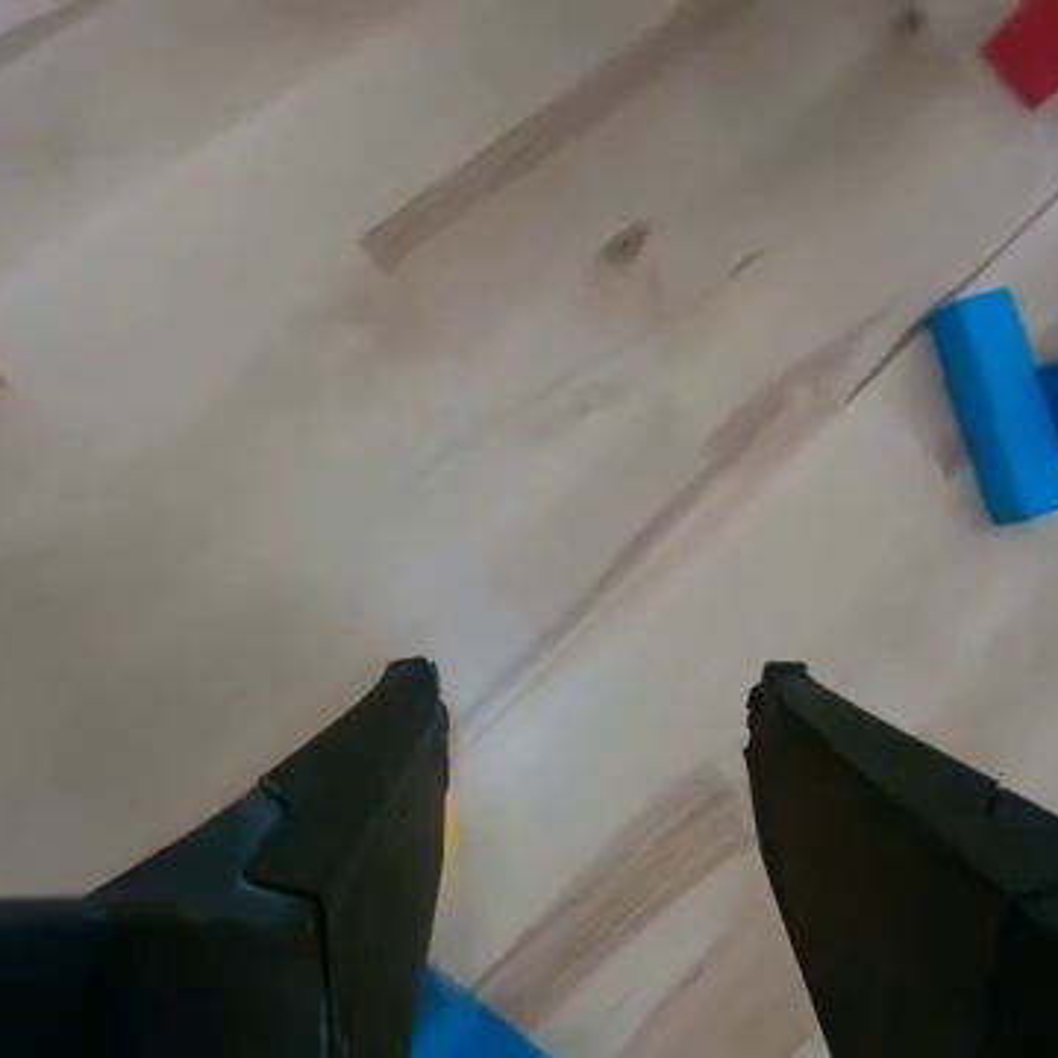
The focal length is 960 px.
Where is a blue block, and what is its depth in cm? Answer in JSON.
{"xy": [1024, 480], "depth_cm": 30.7}
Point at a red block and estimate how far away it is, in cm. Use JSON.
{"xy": [1038, 54], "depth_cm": 34.2}
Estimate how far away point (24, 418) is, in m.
0.236
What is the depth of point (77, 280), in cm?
24.3
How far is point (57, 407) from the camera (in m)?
0.239
